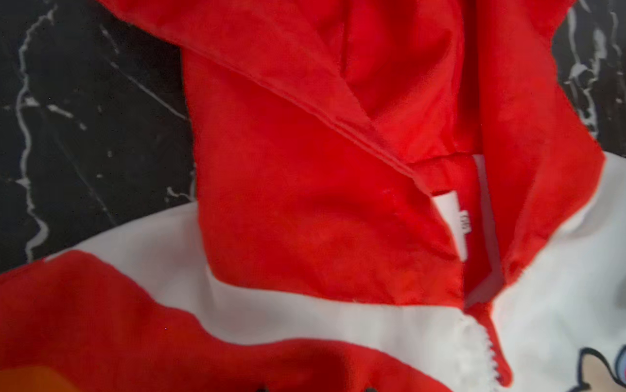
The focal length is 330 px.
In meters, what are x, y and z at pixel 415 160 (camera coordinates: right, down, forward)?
(0.043, -0.013, 0.138)

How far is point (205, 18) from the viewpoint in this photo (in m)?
0.104

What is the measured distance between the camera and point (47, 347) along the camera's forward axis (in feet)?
0.293

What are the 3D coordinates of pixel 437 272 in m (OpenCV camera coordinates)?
(0.045, 0.026, 0.116)

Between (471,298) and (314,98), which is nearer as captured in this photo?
(314,98)

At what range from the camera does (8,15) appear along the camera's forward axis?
0.371 feet

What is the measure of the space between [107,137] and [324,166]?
75mm

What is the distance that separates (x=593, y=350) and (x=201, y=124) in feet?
0.650

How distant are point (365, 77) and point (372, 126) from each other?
37mm

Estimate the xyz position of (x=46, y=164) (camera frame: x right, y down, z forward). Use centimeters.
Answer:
(-8.6, -0.9, 10.8)

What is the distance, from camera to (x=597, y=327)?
0.153 m

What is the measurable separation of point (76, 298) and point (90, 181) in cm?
3.7

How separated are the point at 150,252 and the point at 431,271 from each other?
0.095 metres

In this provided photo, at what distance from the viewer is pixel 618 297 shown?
6.25 inches

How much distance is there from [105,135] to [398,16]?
0.390 feet

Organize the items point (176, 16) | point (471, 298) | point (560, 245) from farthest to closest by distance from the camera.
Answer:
1. point (560, 245)
2. point (471, 298)
3. point (176, 16)

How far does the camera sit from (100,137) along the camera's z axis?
0.115 meters

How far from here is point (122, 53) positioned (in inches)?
4.81

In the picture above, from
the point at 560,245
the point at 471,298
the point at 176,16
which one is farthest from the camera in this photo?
the point at 560,245

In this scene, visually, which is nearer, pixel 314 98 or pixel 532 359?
pixel 314 98

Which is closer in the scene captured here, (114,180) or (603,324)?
(114,180)

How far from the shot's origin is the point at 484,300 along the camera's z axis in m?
0.130

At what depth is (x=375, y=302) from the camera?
0.109m
